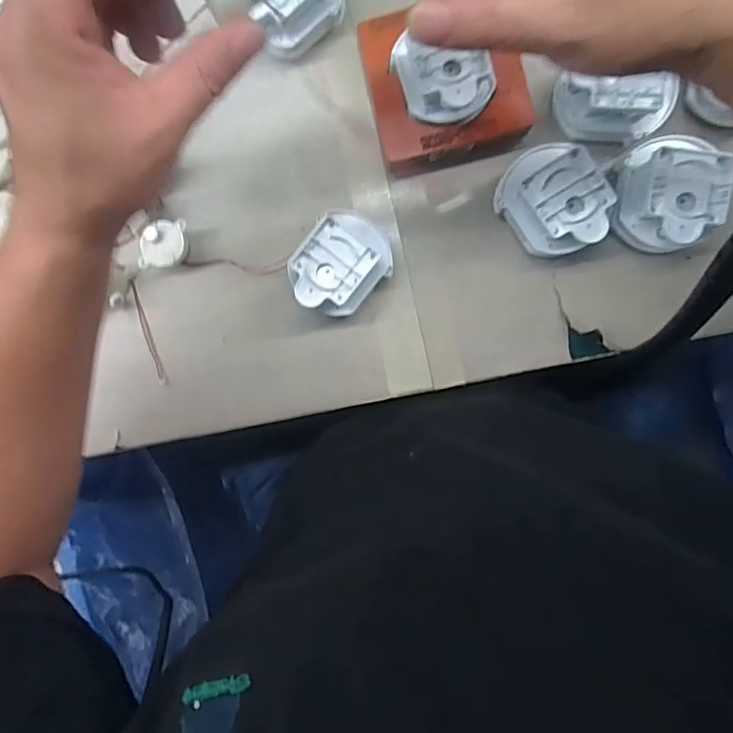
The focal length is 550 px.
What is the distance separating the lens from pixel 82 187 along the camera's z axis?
204 millimetres

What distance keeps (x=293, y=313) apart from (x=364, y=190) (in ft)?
0.34

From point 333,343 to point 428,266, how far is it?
0.09 m

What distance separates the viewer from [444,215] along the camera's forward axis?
0.39m

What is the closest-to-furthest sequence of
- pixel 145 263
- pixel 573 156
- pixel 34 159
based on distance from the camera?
pixel 34 159
pixel 573 156
pixel 145 263

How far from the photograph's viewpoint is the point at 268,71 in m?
0.39

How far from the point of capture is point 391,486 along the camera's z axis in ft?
1.09

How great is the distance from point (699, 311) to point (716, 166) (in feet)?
0.33

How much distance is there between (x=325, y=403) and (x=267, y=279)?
10.1 centimetres

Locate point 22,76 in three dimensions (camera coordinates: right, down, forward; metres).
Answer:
(-0.122, -0.103, 0.178)

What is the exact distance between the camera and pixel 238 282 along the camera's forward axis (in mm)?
396

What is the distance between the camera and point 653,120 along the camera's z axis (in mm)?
354

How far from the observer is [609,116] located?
353 mm

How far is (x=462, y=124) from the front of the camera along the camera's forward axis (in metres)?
0.36

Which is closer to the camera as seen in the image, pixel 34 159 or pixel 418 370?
pixel 34 159

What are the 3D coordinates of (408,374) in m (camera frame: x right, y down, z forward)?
(0.029, 0.003, 0.401)

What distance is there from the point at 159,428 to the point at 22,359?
0.17m

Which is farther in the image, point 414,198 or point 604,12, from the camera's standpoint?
point 414,198

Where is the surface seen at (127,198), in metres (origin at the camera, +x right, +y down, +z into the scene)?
(-0.101, -0.072, 0.221)

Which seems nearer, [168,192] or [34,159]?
[34,159]

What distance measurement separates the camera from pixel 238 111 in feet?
1.29

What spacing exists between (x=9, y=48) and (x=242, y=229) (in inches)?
8.88

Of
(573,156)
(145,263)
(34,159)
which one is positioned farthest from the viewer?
(145,263)
